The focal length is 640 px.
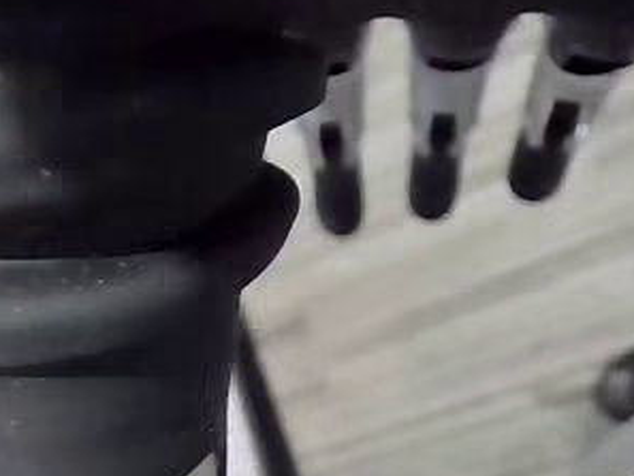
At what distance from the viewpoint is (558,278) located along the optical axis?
1.855 ft

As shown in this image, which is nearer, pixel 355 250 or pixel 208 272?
pixel 208 272

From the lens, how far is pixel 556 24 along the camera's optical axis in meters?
0.103

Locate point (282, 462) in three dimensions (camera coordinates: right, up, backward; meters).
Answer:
(-0.036, -0.234, -0.662)

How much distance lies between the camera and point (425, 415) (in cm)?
61.6

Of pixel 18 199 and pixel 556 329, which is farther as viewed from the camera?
pixel 556 329

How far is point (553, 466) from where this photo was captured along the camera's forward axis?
549 millimetres

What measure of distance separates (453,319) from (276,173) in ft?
1.845

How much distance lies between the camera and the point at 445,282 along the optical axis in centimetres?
62.0

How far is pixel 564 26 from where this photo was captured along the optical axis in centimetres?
10.0

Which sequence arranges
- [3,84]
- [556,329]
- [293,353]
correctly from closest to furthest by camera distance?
[3,84]
[556,329]
[293,353]

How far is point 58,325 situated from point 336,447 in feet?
2.121

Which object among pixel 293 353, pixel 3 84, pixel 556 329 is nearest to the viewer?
pixel 3 84

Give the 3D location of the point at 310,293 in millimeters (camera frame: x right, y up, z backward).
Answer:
(-6, -61, -697)

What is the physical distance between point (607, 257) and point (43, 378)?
56.0cm

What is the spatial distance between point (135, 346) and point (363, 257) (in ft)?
2.010

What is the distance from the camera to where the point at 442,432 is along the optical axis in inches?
23.86

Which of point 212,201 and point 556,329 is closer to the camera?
point 212,201

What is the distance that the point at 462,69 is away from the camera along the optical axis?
130 millimetres

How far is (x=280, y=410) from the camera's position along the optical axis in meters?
0.700

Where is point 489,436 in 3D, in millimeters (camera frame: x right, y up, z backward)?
(162, -187, -582)
